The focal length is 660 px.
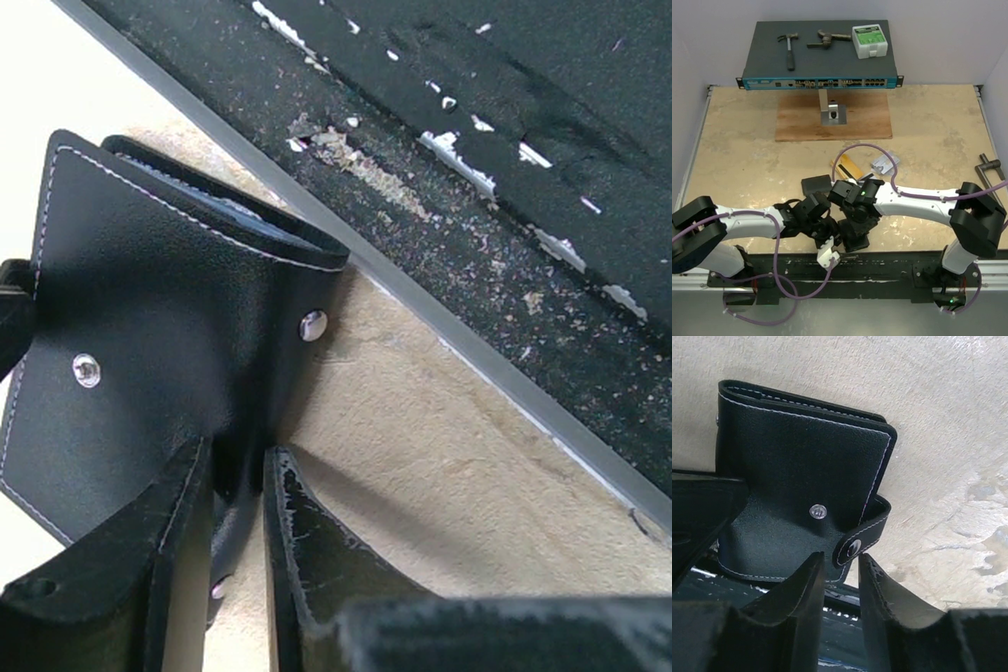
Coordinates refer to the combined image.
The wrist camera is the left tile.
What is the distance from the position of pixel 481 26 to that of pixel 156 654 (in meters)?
0.108

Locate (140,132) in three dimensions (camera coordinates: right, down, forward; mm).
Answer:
(-48, -49, 156)

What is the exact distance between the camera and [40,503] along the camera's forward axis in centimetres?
17.0

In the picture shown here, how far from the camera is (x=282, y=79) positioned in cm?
15.7

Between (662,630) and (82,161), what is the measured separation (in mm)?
139

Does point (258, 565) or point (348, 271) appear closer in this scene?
point (348, 271)

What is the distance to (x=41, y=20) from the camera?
6.48 inches

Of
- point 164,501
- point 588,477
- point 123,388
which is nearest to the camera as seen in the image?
point 164,501

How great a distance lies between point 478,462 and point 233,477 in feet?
0.170

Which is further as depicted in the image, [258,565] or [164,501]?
[258,565]

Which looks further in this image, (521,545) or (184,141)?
(184,141)

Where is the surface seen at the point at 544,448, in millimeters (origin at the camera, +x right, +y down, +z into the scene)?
(38, 21, 126)

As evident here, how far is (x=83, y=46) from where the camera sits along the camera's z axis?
160 mm

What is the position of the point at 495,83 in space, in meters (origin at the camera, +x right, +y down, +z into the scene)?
(0.027, -0.043, 0.116)

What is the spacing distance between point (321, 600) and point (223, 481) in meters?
0.079

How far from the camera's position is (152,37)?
17.0cm

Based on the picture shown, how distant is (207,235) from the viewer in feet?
0.424

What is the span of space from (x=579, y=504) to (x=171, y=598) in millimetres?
79

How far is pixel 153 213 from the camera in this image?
134mm

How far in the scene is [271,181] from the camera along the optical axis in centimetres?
14.9

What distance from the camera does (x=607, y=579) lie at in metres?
0.124

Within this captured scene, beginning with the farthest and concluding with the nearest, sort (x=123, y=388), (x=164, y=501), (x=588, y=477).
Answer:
(x=123, y=388) > (x=588, y=477) > (x=164, y=501)

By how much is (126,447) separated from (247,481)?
32 millimetres
